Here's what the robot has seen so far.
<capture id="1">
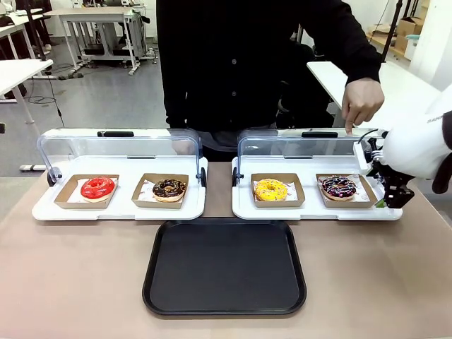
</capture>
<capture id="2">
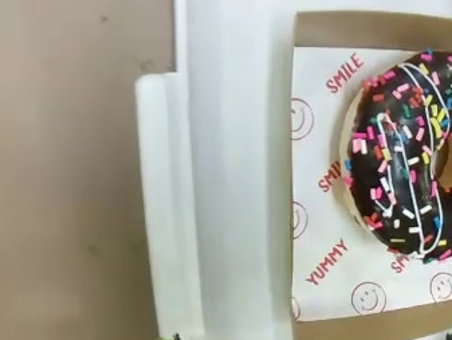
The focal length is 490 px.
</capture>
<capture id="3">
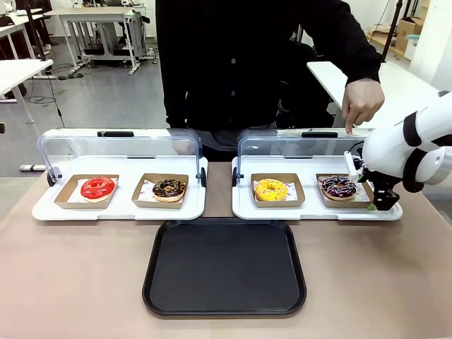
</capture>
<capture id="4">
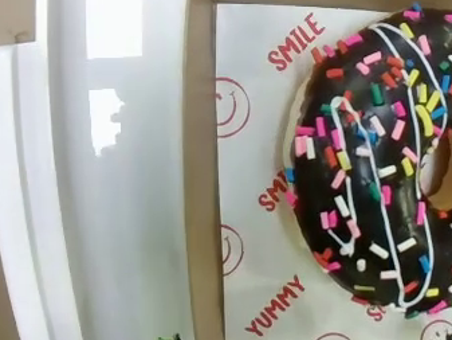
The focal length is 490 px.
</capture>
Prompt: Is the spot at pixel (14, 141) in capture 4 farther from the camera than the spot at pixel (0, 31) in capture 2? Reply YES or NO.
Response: NO

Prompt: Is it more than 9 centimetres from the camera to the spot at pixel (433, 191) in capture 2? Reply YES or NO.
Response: YES

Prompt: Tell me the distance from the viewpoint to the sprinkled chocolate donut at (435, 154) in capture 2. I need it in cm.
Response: 19.5 centimetres

